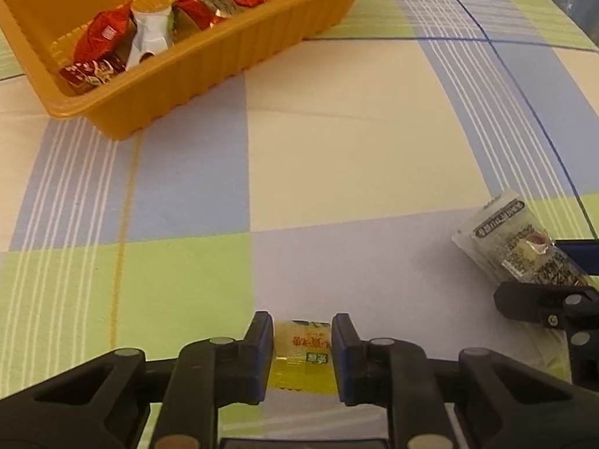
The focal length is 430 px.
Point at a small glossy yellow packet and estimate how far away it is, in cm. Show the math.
Pixel: (302, 348)
Edges: (301, 392), (308, 321)
Span in the image = sqrt((308 - 301)^2 + (392 - 321)^2) = 71 px
Real span: about 2.5 cm
Depth = focal length * real span / span in the image = 430 * 2.5 / 71 = 15.1 cm
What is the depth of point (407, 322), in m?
0.208
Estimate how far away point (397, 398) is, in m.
0.076
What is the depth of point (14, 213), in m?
0.228
